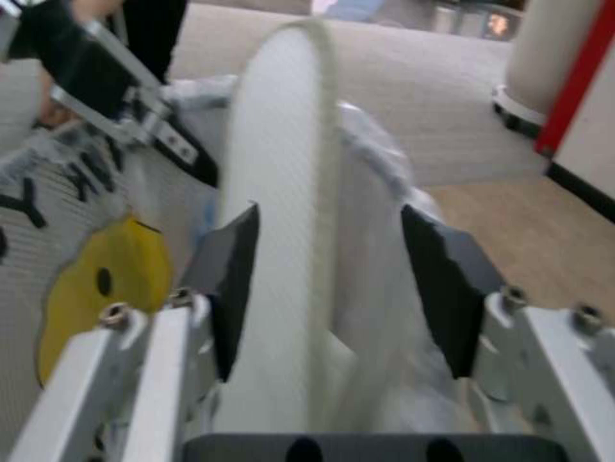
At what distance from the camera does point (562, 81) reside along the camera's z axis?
1.285 metres

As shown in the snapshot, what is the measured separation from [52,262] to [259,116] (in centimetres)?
13.8

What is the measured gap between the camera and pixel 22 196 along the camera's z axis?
0.163m

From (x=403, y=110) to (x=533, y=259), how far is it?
837 millimetres

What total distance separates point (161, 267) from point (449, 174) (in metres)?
1.048

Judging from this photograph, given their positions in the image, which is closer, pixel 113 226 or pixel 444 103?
pixel 113 226

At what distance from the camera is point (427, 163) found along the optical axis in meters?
1.110

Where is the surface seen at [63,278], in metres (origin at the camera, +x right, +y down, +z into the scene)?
(-0.148, 0.022, 0.183)

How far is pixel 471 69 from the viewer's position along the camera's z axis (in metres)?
2.254

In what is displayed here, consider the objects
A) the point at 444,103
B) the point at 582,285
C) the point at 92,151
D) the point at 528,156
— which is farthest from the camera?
the point at 444,103

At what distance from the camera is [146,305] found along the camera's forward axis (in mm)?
232

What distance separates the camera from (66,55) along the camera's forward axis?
0.147 meters

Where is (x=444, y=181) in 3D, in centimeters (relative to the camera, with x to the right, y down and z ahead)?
(46.4, -12.3, 103.7)

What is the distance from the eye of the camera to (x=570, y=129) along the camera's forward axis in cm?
108.8

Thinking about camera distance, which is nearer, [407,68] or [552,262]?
[552,262]

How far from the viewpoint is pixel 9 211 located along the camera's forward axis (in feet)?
0.521

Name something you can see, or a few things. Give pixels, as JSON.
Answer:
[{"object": "slipper", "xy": [281, 193]}]

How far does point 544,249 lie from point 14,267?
1.062m
